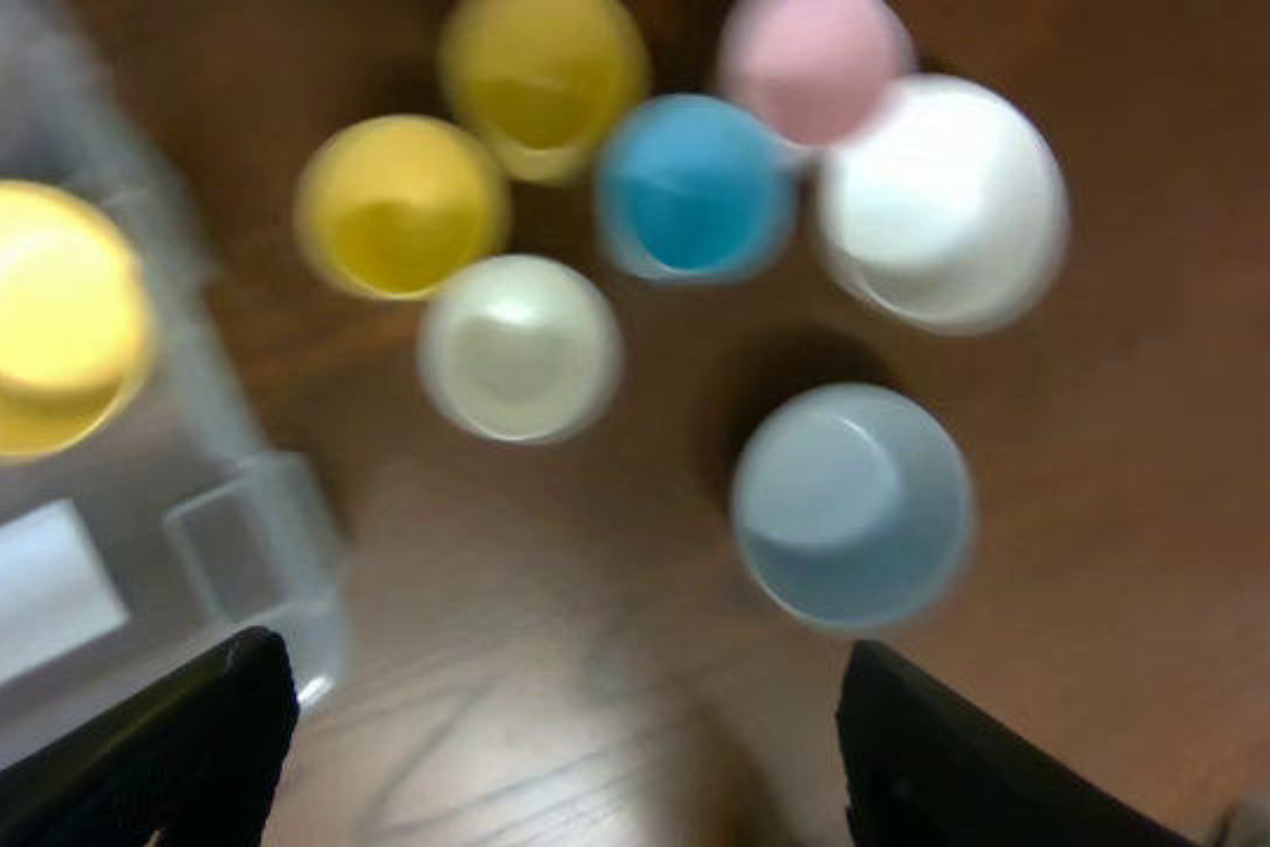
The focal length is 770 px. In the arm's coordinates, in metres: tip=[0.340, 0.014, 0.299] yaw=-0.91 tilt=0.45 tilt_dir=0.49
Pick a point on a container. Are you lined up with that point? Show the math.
Container: at (163, 521)
Going straight down, the gripper lands at: (509, 495)
Offset right in the picture ≈ -0.179 m
Offset up in the picture ≈ -0.013 m
Picture right, in the arm's axes = (cos(yaw), sin(yaw)) = (cos(-0.91), sin(-0.91)) = (0.614, -0.790)
Picture up, in the arm's axes = (-sin(yaw), cos(yaw)) = (0.790, 0.614)
Move = offset right · picture right + offset up · picture up = -0.179 · (0.614, -0.790) + (-0.013) · (0.790, 0.614) = (-0.120, 0.133) m
New position = tip + move = (0.340, 0.014) + (-0.120, 0.133) = (0.220, 0.147) m
Length of the move = √((-0.120)² + 0.133²) = 0.179 m
Lined up (within 0.02 m)? 0.179 ≥ 0.02, so no
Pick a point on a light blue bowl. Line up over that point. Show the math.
Light blue bowl: at (852, 497)
Going straight down, the gripper lands at: (509, 495)
Offset right in the picture ≈ 0.188 m
Offset up in the picture ≈ -0.001 m
Picture right, in the arm's axes = (cos(yaw), sin(yaw)) = (cos(-0.91), sin(-0.91)) = (0.614, -0.790)
Picture up, in the arm's axes = (-sin(yaw), cos(yaw)) = (0.790, 0.614)
Move = offset right · picture right + offset up · picture up = 0.188 · (0.614, -0.790) + (-0.001) · (0.790, 0.614) = (0.115, -0.149) m
New position = tip + move = (0.340, 0.014) + (0.115, -0.149) = (0.455, -0.135) m
Length of the move = √(0.115² + (-0.149)²) = 0.188 m
Lined up before moving (within 0.02 m)? 0.188 ≥ 0.02, so no
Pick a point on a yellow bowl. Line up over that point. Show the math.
Yellow bowl: at (1, 328)
Going straight down, the gripper lands at: (509, 495)
Offset right in the picture ≈ -0.245 m
Offset up in the picture ≈ 0.083 m
Picture right, in the arm's axes = (cos(yaw), sin(yaw)) = (cos(-0.91), sin(-0.91)) = (0.614, -0.790)
Picture up, in the arm's axes = (-sin(yaw), cos(yaw)) = (0.790, 0.614)
Move = offset right · picture right + offset up · picture up = -0.245 · (0.614, -0.790) + 0.083 · (0.790, 0.614) = (-0.085, 0.245) m
New position = tip + move = (0.340, 0.014) + (-0.085, 0.245) = (0.255, 0.259) m
Length of the move = √((-0.085)² + 0.245²) = 0.259 m
Lined up before moving (within 0.02 m)? 0.259 ≥ 0.02, so no
